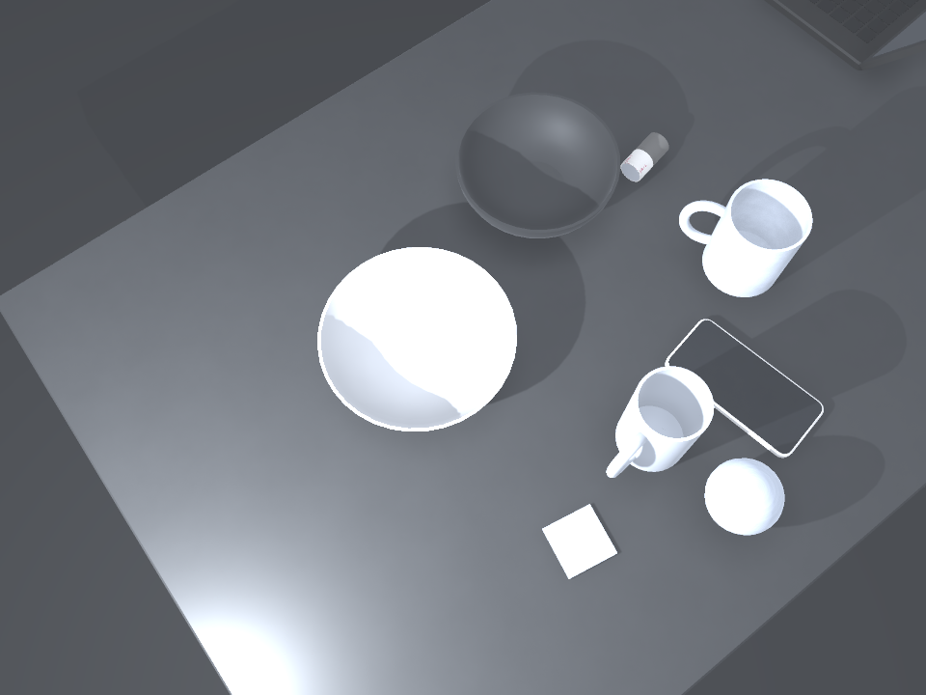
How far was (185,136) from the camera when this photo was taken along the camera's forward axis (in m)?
1.861

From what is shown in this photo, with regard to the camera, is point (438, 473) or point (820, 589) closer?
point (438, 473)

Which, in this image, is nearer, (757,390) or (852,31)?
(757,390)

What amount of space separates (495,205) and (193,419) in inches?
14.61

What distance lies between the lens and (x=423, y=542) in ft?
2.557

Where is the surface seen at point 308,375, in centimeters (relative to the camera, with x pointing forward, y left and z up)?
(84.0, 15.1, -2.8)

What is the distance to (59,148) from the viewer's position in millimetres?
1855

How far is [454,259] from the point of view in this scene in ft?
2.705

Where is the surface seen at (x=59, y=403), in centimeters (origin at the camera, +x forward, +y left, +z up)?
(83.3, 39.0, -5.4)

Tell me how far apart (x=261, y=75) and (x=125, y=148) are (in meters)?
0.334

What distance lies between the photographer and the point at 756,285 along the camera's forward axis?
83.9cm

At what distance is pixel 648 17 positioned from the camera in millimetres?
997

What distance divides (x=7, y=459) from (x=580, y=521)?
1.257 m

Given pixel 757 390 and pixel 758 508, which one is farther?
pixel 757 390

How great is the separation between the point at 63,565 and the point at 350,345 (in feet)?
3.279

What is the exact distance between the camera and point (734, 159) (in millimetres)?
925

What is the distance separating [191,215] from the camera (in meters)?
0.909
